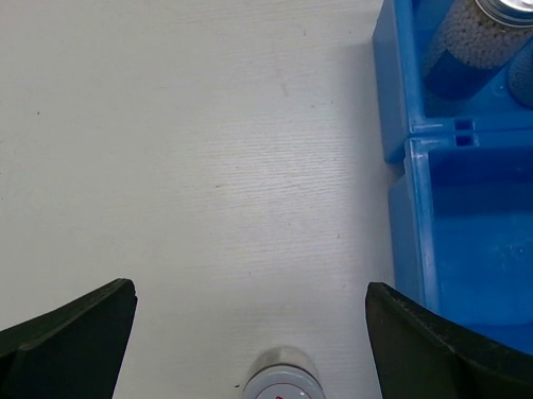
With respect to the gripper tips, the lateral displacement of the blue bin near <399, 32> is 3.8 in right.
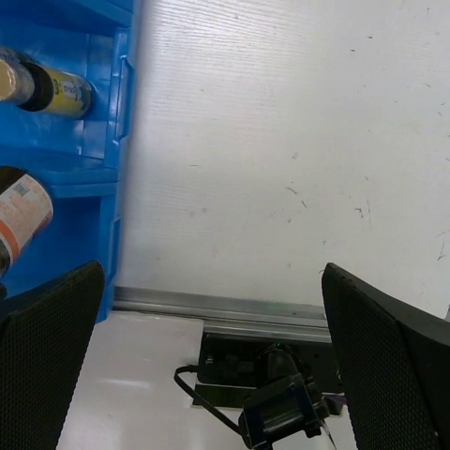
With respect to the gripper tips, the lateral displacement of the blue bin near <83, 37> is 5.6 in left.
